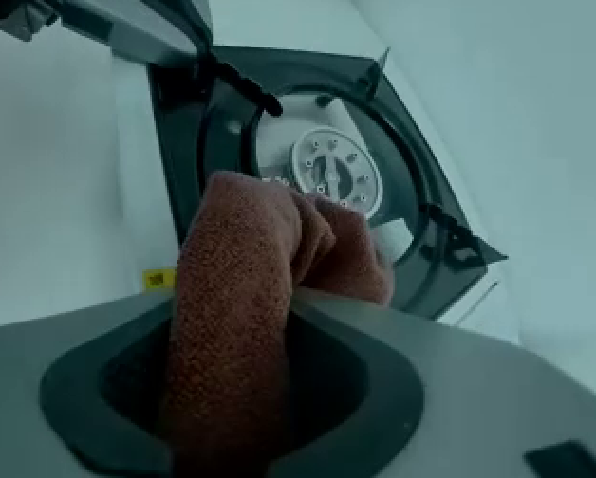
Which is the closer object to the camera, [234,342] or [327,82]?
[234,342]

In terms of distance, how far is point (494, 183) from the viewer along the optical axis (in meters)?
0.41

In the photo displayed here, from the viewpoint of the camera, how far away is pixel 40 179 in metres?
0.15

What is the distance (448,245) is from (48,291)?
0.28 meters

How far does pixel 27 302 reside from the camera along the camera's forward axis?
0.458ft

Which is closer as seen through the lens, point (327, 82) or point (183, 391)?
point (183, 391)

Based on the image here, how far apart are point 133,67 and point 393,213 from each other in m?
0.20

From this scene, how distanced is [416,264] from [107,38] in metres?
0.24

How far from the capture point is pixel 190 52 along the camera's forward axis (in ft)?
0.40

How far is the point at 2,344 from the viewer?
0.05 m

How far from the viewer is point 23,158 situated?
14.8 centimetres

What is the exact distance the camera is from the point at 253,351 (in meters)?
0.08

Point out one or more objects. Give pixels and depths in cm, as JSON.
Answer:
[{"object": "reddish-brown cloth", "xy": [247, 306], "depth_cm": 8.5}]

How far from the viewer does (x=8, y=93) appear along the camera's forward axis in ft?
0.46

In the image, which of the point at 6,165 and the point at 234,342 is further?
the point at 6,165

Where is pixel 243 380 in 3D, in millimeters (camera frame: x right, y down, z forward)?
(-13, 40, 81)

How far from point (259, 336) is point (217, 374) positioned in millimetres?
15

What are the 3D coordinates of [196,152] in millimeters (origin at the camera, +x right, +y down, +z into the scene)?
(-52, -43, 138)
